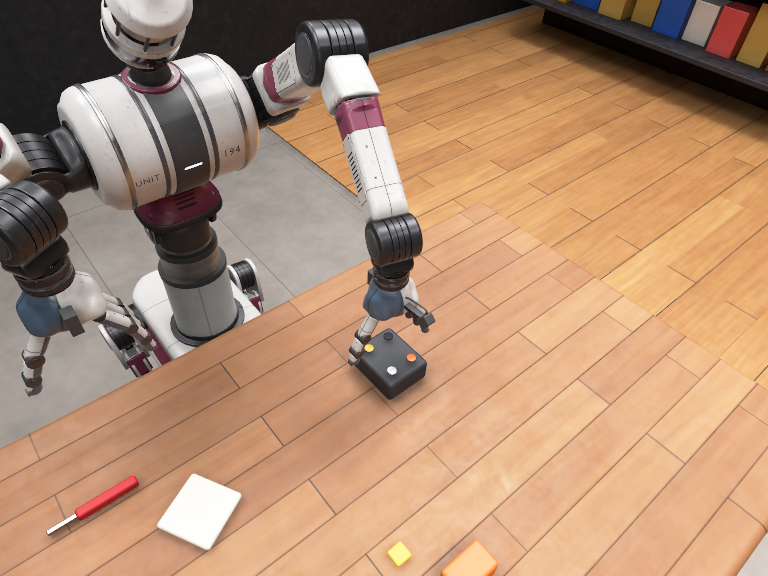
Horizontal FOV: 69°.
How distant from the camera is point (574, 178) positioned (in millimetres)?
3089

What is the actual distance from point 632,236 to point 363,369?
6.893 feet

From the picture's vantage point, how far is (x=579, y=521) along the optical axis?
0.94 metres

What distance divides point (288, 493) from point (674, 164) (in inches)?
122.68

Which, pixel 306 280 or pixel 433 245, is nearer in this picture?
pixel 433 245

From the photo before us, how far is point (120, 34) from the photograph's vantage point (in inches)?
33.96

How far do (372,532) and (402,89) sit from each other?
11.040 feet

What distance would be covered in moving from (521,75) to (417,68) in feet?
2.45

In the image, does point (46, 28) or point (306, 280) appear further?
point (46, 28)

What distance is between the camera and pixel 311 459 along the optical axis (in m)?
1.00

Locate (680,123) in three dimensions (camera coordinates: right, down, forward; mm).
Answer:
(1901, -1054, 3584)

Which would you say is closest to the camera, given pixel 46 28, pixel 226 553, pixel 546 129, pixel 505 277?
pixel 226 553

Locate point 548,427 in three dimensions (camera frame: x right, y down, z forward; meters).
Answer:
(0.312, 0.265, 1.060)

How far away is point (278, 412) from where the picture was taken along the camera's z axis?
3.486 ft

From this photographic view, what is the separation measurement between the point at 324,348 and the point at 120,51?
651 millimetres

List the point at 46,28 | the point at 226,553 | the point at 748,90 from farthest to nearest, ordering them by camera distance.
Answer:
the point at 748,90, the point at 46,28, the point at 226,553

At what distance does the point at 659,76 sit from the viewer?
4.08 m

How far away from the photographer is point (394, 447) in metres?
1.02

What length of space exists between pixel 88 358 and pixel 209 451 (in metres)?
1.38

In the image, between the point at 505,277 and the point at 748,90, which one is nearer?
the point at 505,277

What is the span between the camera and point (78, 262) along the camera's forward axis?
249.2cm

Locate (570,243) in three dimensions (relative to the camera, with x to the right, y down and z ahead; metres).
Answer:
(0.896, -0.214, 2.687)

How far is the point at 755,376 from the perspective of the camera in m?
2.16
